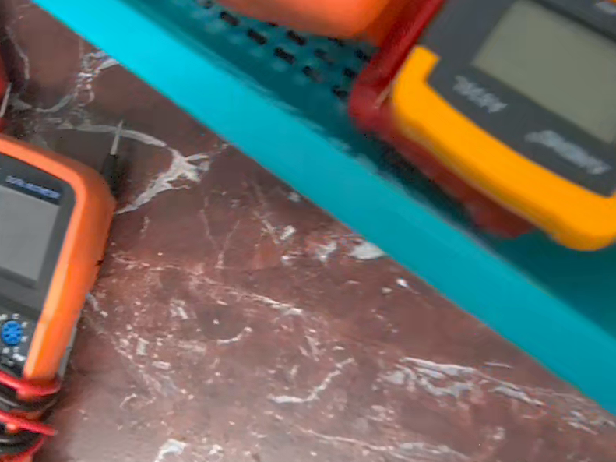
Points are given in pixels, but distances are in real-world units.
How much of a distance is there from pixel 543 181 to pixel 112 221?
175mm

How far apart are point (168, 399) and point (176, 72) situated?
0.153m

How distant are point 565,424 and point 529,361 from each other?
2.5 cm

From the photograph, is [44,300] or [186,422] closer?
[44,300]

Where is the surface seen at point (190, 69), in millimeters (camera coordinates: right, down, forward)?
(-31, -39, 129)

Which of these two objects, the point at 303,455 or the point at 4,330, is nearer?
the point at 4,330

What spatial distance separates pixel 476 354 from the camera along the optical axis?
23.7cm

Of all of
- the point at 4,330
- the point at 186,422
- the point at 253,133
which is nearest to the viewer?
the point at 253,133

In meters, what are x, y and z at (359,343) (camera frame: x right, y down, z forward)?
(0.019, 0.044, 0.235)

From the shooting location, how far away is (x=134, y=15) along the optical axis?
129mm

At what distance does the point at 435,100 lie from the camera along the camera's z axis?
0.505 feet

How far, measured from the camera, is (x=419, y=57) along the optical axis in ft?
0.510

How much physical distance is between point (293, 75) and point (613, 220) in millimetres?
137

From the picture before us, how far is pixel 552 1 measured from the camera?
0.483 ft

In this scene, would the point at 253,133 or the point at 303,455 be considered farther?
the point at 303,455

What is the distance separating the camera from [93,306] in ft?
0.765

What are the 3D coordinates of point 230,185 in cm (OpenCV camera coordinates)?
(-3.7, -2.0, 23.6)

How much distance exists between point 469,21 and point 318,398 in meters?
0.151

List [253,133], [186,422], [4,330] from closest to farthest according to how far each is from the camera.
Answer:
[253,133] → [4,330] → [186,422]

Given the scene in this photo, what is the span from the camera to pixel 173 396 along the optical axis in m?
0.233

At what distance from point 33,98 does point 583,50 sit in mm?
222

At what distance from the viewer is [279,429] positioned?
0.234 metres

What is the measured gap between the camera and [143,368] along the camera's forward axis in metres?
0.233
